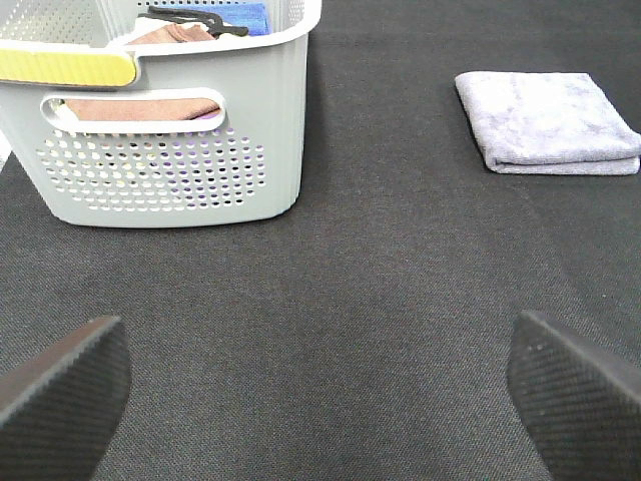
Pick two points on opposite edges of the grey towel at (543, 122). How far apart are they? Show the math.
Real span ≈ 15.2 cm
Endpoints: (471, 121), (626, 124)
Span in pixels = √((626 - 471)² + (124 - 121)²) = 155 px
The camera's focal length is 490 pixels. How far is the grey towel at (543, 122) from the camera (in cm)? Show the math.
Depth = focal length × real span / span in pixels = 490 × 15.2 / 155 = 48.1 cm
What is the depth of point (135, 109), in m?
0.367
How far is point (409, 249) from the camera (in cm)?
43.0
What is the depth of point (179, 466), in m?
0.318
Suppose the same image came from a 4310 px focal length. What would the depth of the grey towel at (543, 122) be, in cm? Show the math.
Depth = focal length × real span / span in pixels = 4310 × 15.2 / 155 = 422.7 cm
